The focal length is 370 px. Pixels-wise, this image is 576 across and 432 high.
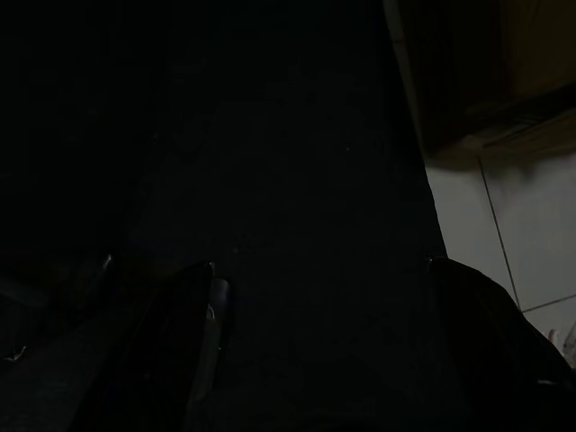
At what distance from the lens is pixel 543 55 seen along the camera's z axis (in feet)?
1.245

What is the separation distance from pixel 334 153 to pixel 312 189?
0.240 feet

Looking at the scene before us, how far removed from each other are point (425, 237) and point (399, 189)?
3.68 inches

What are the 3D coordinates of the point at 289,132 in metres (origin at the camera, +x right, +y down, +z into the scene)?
(0.004, -0.141, 0.620)

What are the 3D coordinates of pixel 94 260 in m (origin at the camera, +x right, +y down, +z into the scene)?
(-0.289, 0.066, 0.551)

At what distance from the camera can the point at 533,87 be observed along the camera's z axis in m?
0.396

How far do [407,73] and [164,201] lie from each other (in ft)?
1.566

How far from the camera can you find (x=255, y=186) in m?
0.609

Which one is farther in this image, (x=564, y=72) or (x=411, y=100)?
(x=411, y=100)

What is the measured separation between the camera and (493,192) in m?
0.645

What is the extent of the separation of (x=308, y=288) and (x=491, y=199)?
1.187 ft

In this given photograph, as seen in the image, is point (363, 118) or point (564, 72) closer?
point (564, 72)

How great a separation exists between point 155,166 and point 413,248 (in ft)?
1.484

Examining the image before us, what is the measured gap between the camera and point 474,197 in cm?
64.4

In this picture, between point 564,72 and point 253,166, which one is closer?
point 564,72

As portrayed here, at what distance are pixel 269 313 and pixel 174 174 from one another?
0.897 feet

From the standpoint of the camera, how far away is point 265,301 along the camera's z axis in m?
0.595

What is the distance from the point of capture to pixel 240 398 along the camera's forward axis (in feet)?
1.893

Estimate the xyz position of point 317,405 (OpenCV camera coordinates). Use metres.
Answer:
(0.049, 0.303, 0.589)

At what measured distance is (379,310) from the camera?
615mm

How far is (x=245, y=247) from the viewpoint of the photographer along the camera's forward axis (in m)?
0.598
